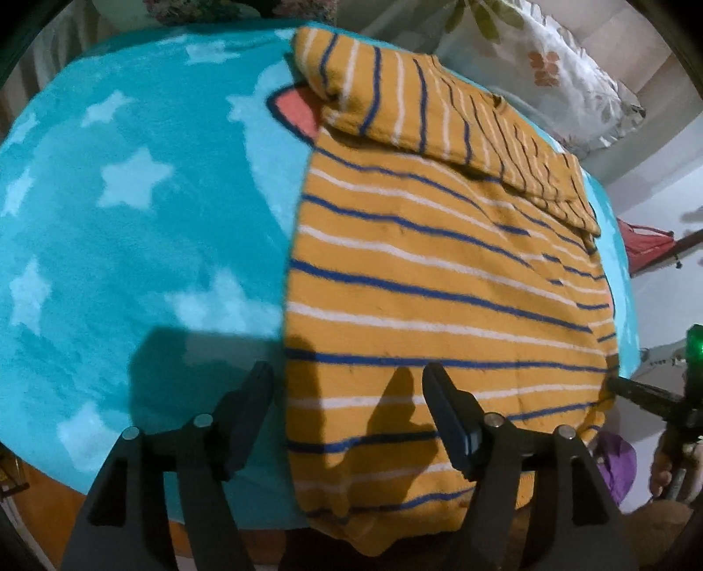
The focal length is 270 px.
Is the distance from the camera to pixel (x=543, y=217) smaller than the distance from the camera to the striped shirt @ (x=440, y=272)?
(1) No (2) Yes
1
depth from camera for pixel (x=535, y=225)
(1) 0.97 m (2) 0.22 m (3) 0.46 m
2
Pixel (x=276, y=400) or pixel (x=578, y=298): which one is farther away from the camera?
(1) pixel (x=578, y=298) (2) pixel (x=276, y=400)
1
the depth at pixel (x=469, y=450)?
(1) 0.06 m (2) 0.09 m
1
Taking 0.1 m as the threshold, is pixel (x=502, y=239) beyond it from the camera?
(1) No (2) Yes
2
